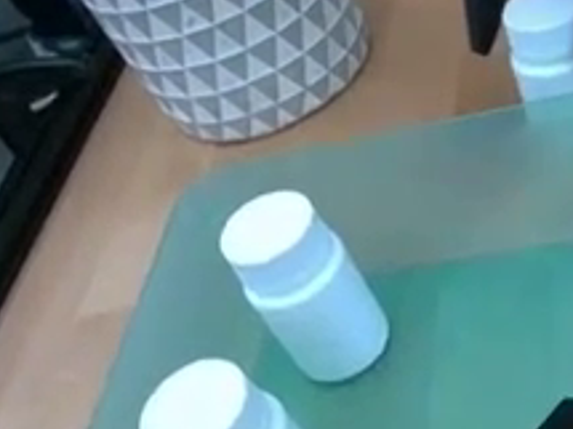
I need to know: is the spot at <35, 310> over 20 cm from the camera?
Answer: Yes
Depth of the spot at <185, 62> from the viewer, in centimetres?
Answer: 46.3 cm
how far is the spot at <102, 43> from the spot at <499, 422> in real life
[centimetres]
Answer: 41.3 cm
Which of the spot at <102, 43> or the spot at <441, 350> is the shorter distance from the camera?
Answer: The spot at <441, 350>
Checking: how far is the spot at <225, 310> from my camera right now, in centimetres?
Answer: 35.6 cm
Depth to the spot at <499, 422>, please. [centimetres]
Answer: 29.5 cm
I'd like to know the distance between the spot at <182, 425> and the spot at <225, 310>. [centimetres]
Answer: 9.6 cm
